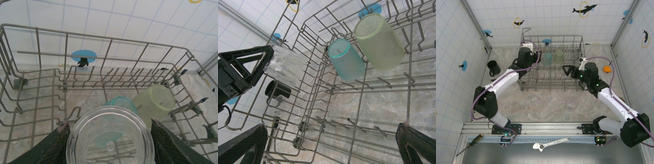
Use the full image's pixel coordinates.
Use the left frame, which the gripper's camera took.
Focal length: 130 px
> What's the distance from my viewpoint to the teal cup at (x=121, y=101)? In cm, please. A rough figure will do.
around 25 centimeters
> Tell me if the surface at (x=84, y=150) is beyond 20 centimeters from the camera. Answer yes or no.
no
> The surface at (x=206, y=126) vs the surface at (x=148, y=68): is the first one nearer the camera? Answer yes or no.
yes
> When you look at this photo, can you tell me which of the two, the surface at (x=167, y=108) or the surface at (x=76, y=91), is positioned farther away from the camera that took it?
the surface at (x=76, y=91)
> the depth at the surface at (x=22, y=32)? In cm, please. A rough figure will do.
around 35 centimeters
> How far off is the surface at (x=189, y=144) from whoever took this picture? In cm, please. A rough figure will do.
around 34 centimeters
